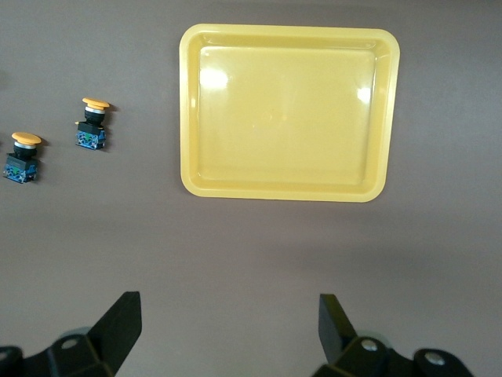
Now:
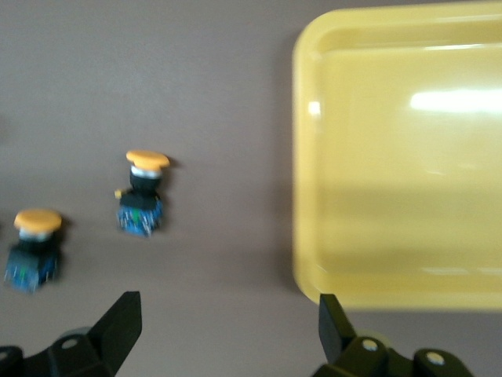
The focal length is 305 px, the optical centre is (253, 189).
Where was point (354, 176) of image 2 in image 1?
[219, 121]
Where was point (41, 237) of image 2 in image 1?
[27, 147]
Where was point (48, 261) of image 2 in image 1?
[31, 166]
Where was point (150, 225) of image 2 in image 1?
[97, 143]
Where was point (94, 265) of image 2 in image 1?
[61, 171]
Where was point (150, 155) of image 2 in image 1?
[98, 101]
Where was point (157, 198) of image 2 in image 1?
[102, 128]
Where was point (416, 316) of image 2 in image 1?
[257, 209]
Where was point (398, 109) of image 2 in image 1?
[243, 82]
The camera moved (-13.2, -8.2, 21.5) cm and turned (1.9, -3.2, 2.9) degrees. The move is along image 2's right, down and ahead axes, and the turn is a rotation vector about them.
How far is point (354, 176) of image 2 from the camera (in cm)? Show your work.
Same point in image 1: (219, 121)
Lens distortion: small
Corrected for the turn = (219, 121) rotated by (-1.9, 3.2, -2.9) degrees = (233, 133)
Disparity in x = 233 - 354 = -121 px
Pixels from centre = 233 - 253 = -20 px
Depth = (focal length * move right - pixels from centre * move ahead) / disparity = (305 * (-13.2) - (-20) * 21.5) / (-121) = (-4026 - (-430)) / (-121) = -3596 / (-121) = 29.7 cm
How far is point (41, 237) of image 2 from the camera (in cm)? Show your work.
Same point in image 1: (27, 147)
Lens distortion: small
Corrected for the turn = (27, 147) rotated by (-1.9, 3.2, -2.9) degrees = (52, 169)
Disparity in y = 169 - 237 = -68 px
Pixels from centre = 169 - 189 = -20 px
Depth = (focal length * move down - pixels from centre * move ahead) / disparity = (305 * (-8.2) - (-20) * 21.5) / (-68) = (-2501 - (-430)) / (-68) = -2071 / (-68) = 30.5 cm
